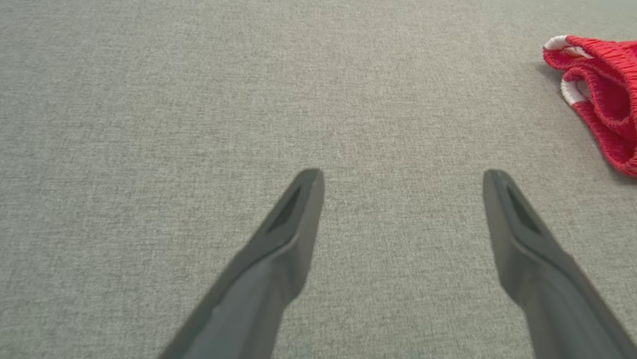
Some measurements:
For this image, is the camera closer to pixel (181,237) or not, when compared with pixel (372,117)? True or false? True
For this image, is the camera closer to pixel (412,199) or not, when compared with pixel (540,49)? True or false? True
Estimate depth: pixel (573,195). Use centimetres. 20.8
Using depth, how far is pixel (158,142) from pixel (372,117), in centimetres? 11.7
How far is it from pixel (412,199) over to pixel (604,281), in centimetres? 10.7
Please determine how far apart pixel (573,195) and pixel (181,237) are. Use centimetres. 20.8
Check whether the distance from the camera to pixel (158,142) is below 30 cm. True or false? True
